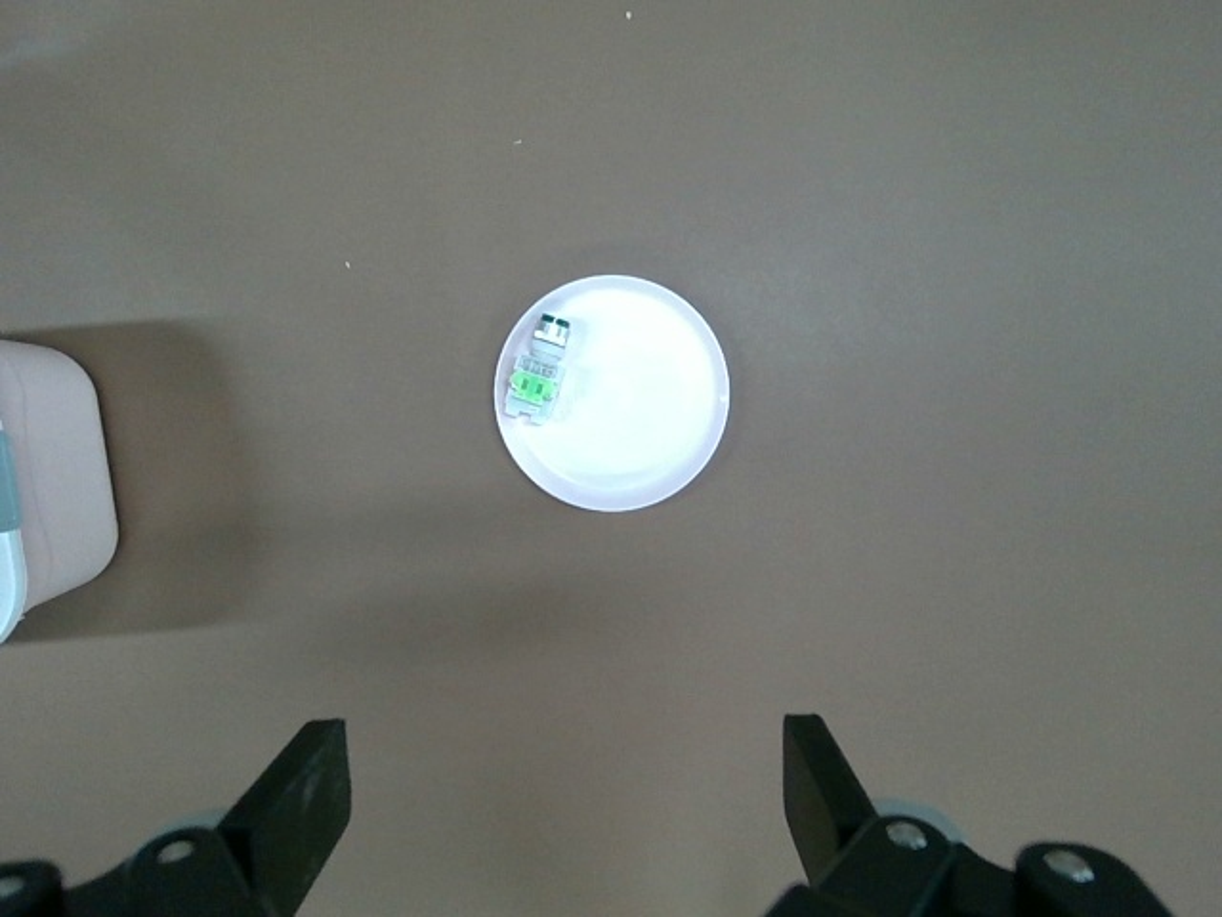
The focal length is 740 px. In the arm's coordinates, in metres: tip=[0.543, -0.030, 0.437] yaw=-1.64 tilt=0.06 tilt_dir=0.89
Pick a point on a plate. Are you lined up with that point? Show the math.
Plate: pixel (634, 428)
Where the gripper would land: (621, 490)
Error right in the image: about 0.012 m
Error up in the image: about 0.049 m
Image right, in the arm's axes = (cos(yaw), sin(yaw)) = (cos(-1.64), sin(-1.64)) = (-0.069, -0.998)
Image up, in the arm's axes = (-sin(yaw), cos(yaw)) = (0.998, -0.069)
Move = error right * image right + error up * image up = 0.012 * (-0.069, -0.998) + 0.049 * (0.998, -0.069) = (0.048, -0.015) m
Target = tip + move = (0.543, -0.030) + (0.048, -0.015) = (0.591, -0.045) m
Length of the move = sqrt(0.048^2 + (-0.015)^2) = 0.050 m
Lined up (within 0.02 m)? 0.050 >= 0.02, so no
